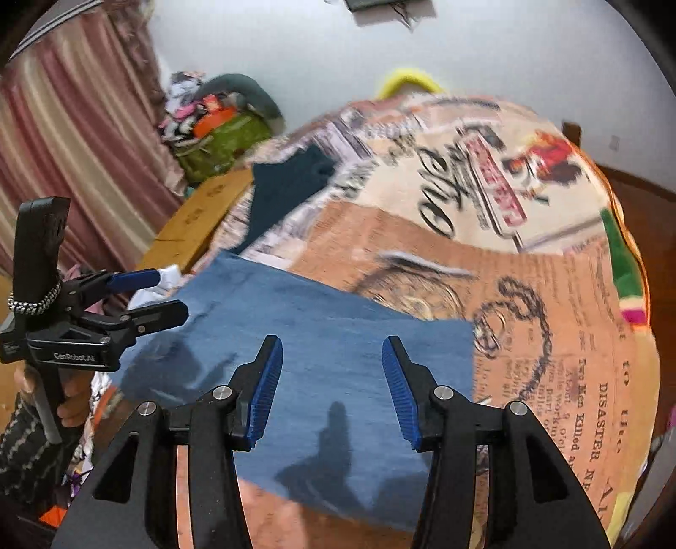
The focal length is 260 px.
Tell which is farther away: the spot at column 207, row 404 or the folded blue pants at pixel column 321, row 338. Answer: the folded blue pants at pixel column 321, row 338
Next, the distance between the folded blue pants at pixel column 321, row 338 and the printed bedspread at pixel column 549, row 296. Answer: 247 mm
State how much farther from the camera the spot at column 166, row 339 is than the spot at column 170, row 319. Answer: 100 mm
What distance separates the printed bedspread at pixel column 549, row 296 from the camera? Answer: 208 mm
please estimate depth for the spot at column 452, row 262 Answer: 297 mm
